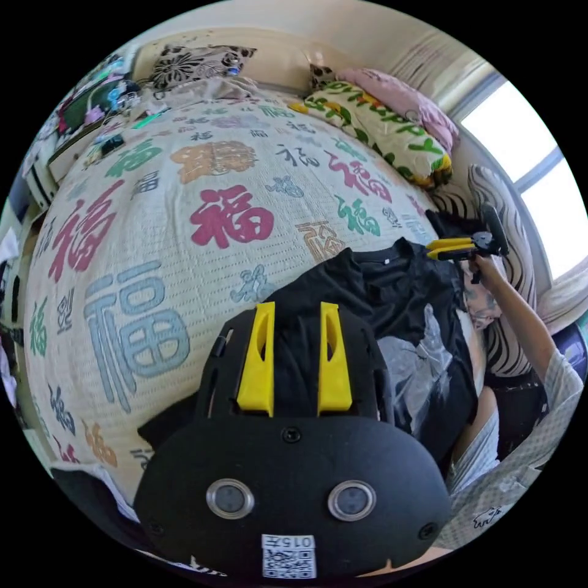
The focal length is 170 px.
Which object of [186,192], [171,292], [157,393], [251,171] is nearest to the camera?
[157,393]

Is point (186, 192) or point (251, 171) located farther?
point (251, 171)

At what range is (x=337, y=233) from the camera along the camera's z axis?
0.274 m

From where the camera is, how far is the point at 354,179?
366 mm

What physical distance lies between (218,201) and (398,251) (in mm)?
339

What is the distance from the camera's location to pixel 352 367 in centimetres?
7.4

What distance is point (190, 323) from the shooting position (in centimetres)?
16.6

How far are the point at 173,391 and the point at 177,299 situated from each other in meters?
0.102

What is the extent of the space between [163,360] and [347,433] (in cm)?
18.9

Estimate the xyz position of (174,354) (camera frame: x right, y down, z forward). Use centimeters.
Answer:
(-13.1, 5.8, 15.0)

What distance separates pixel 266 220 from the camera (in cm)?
23.8

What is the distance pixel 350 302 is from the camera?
0.758 feet

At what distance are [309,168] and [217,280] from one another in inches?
12.74

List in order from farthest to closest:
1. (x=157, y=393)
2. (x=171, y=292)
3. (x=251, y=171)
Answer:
1. (x=251, y=171)
2. (x=171, y=292)
3. (x=157, y=393)

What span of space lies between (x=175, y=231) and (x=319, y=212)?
0.231m

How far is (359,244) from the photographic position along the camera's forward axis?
280 mm

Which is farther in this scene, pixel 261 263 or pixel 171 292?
pixel 261 263

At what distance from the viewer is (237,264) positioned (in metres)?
0.204

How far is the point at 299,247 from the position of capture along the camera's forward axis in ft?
0.795

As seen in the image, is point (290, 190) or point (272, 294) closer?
point (272, 294)

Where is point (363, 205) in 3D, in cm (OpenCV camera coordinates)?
(14.5, -20.8, 32.9)

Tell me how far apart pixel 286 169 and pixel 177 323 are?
0.338 metres

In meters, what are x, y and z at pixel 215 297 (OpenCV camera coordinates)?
(-0.093, -0.003, 0.184)
